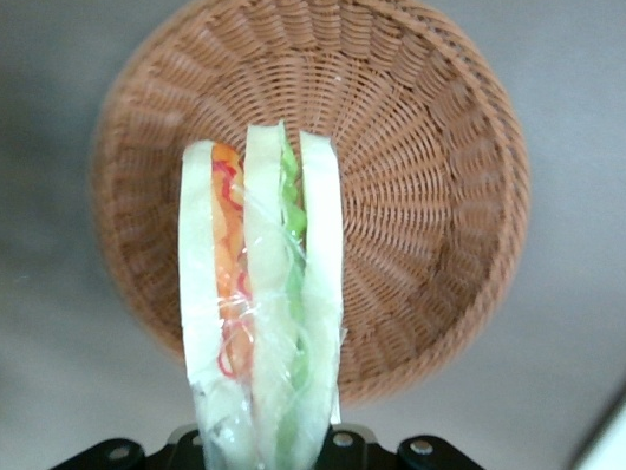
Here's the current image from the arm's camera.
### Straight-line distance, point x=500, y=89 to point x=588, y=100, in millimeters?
approx. 98 millimetres

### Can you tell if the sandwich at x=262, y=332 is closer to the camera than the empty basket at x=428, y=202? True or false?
true

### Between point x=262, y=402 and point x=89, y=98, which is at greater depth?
point x=89, y=98

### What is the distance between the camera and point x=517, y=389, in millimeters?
approx. 383 millimetres

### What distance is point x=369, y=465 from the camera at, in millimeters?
approx. 108 millimetres

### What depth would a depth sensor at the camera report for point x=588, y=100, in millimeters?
approx. 327 millimetres

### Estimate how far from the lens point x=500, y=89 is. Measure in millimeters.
approx. 277 millimetres

